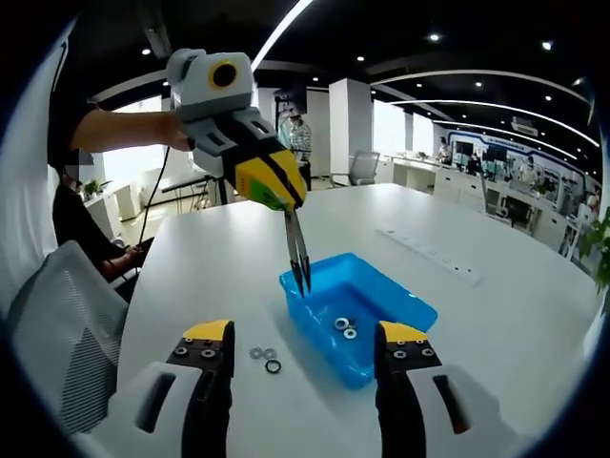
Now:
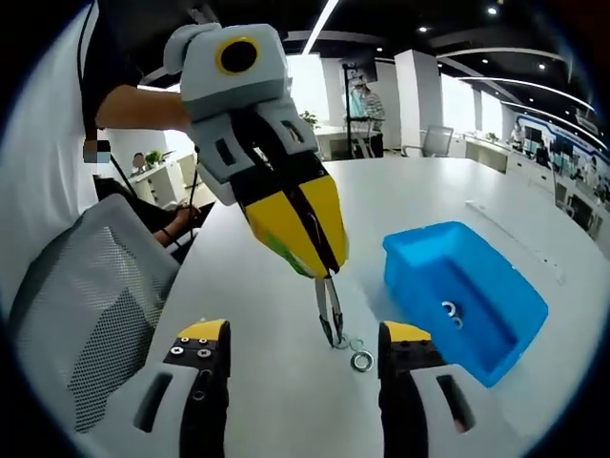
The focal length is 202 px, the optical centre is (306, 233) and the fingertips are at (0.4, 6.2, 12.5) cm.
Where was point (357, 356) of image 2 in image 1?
[269, 362]
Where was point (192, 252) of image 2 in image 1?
[138, 287]
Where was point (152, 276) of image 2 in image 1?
[103, 314]
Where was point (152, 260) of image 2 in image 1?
[105, 299]
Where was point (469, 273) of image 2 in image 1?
[365, 293]
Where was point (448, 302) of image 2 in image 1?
[342, 318]
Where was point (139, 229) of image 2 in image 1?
[91, 272]
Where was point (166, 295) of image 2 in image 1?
[121, 331]
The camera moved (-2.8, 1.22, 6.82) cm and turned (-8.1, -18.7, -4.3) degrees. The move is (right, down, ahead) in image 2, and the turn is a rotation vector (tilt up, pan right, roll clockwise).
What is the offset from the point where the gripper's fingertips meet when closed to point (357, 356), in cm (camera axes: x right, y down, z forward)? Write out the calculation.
Match in image 1: (269, 362)
Lens distortion: too large to triangulate
Depth ≈ 14.0 cm
Right of the camera ≈ 4.3 cm
Down from the camera ≈ 10.1 cm
Offset = (right, down, depth) − fingertips = (4.3, 10.1, 14.0) − (0.4, 6.2, 12.5) = (3.9, 3.9, 1.5) cm
Between the fingers? no
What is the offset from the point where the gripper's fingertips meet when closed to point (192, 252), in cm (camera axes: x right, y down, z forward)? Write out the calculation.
Match in image 1: (138, 287)
Lens distortion: too large to triangulate
Depth ≈ 29.6 cm
Right of the camera ≈ -18.9 cm
Down from the camera ≈ 3.1 cm
Offset = (right, down, depth) − fingertips = (-18.9, 3.1, 29.6) − (0.4, 6.2, 12.5) = (-19.3, -3.1, 17.1) cm
Between the fingers? no
